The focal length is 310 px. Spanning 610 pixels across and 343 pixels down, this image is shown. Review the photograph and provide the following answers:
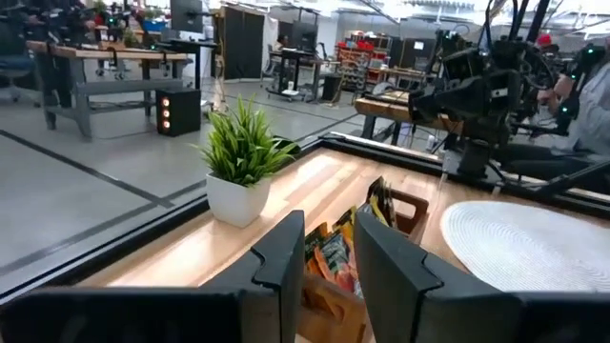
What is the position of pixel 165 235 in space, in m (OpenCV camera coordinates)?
(-0.175, 0.076, 0.379)

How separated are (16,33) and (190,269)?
13.984 ft

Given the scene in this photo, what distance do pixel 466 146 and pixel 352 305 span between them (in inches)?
22.24

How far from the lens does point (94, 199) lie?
207.7 centimetres

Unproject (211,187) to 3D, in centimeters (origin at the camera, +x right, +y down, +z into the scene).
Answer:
(-12.7, 1.7, 40.8)

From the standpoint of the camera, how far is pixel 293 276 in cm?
7.5

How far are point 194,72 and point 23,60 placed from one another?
1758 mm

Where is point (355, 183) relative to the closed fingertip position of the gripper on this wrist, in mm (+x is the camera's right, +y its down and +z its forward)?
(82, -2, 475)

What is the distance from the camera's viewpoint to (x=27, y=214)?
184.1 cm

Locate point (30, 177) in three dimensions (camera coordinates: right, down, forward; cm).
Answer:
(-203.7, 2.4, 224.3)

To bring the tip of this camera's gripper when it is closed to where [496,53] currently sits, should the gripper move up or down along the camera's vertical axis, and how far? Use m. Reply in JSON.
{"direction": "up", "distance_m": 0.215}

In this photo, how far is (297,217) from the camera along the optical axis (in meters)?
0.10

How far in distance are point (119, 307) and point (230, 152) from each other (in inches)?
14.24

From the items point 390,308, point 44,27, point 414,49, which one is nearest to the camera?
point 390,308

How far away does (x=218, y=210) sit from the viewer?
422 millimetres

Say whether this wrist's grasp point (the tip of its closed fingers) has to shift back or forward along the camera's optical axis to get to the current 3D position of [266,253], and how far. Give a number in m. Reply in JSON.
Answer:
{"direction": "back", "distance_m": 0.037}

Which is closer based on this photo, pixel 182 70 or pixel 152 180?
pixel 152 180

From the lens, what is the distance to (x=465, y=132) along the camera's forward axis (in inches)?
26.00

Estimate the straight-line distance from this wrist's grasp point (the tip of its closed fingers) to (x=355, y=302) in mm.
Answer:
152

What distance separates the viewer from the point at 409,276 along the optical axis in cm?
6.4

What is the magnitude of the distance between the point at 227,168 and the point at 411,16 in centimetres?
536.4

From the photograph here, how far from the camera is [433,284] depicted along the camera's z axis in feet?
0.20

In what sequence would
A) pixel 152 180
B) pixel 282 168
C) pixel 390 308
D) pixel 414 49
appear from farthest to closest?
1. pixel 414 49
2. pixel 152 180
3. pixel 282 168
4. pixel 390 308

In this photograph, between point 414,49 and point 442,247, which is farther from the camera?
point 414,49

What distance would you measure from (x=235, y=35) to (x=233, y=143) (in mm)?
4918

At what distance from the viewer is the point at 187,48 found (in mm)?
3957

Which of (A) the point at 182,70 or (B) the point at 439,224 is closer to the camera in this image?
(B) the point at 439,224
